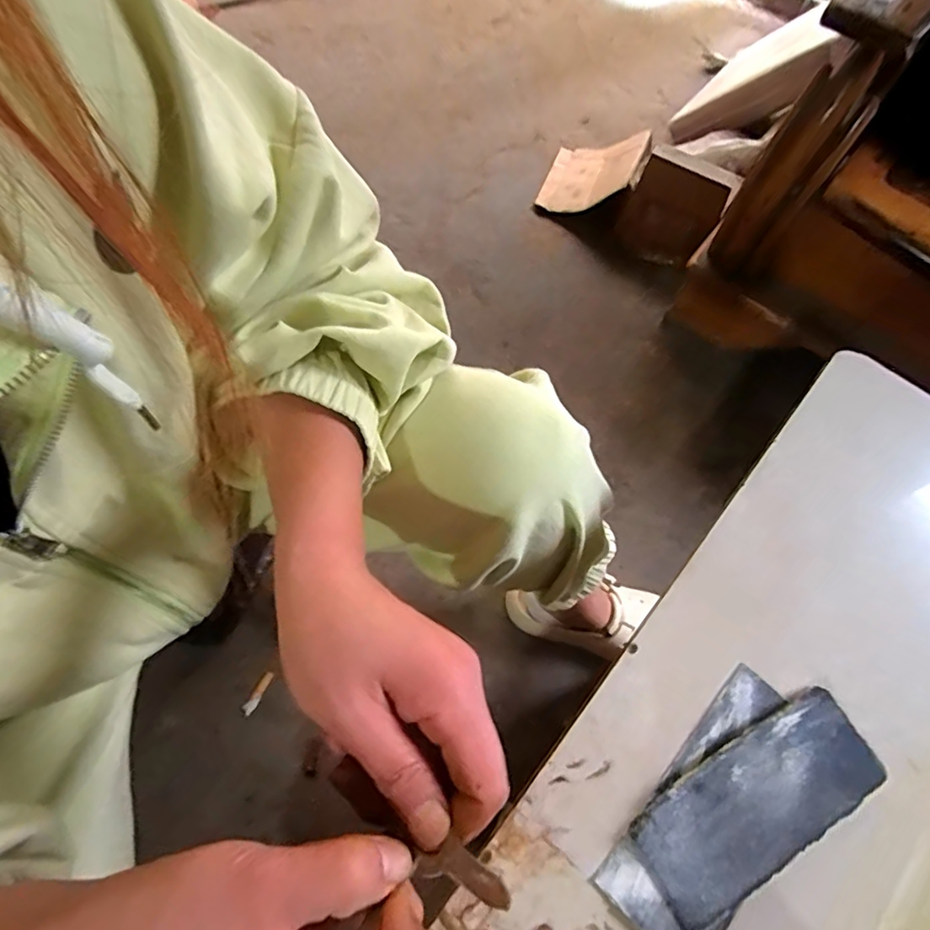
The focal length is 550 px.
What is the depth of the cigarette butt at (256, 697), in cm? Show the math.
Endpoints: (273, 671), (243, 716)
Physical size ≈ 6.9 cm
Apparent size = sqrt((273 - 243)^2 + (716 - 671)^2) = 54 px
Distance = focal length * physical size / apparent size = 550 * 6.9 / 54 = 70.3 cm
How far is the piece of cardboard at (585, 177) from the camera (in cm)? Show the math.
Endpoints: (535, 206), (651, 132)
Physical size ≈ 25.6 cm
Apparent size = sqrt((651 - 535)^2 + (206 - 132)^2) = 138 px
Distance = focal length * physical size / apparent size = 550 * 25.6 / 138 = 102.0 cm
